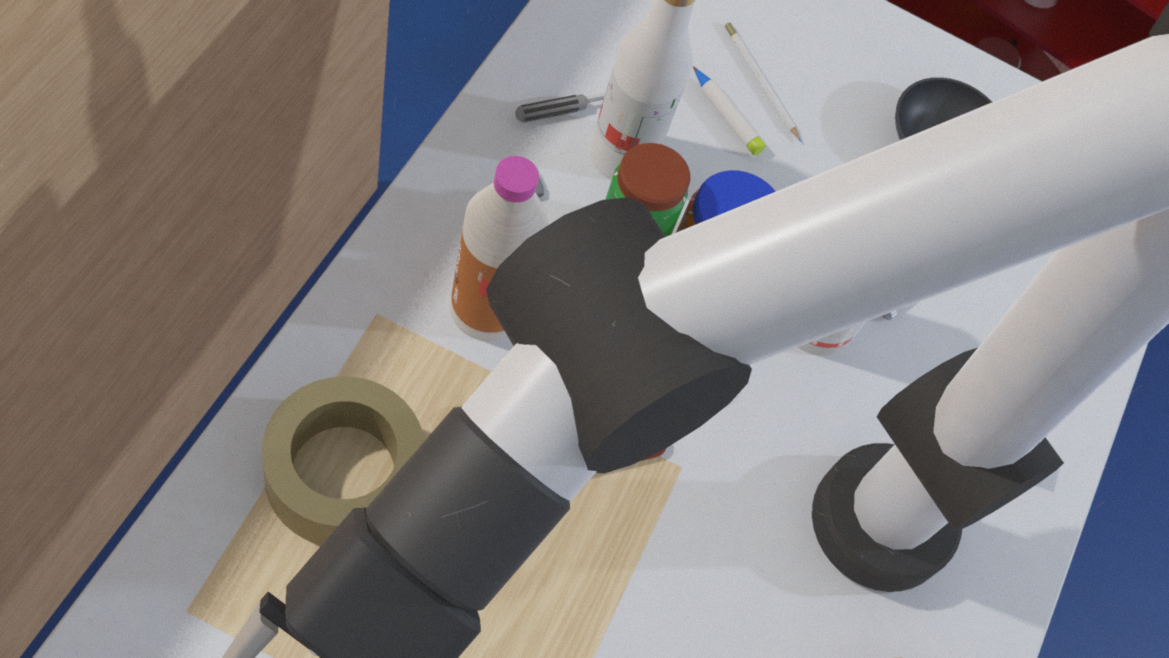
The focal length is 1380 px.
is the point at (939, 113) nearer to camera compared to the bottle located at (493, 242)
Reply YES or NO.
NO.

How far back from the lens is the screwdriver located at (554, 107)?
120 cm.

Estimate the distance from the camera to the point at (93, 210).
129 cm.

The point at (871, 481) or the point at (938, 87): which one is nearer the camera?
The point at (871, 481).

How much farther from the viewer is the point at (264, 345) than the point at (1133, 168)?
145 cm.

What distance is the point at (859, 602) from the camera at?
105 cm.

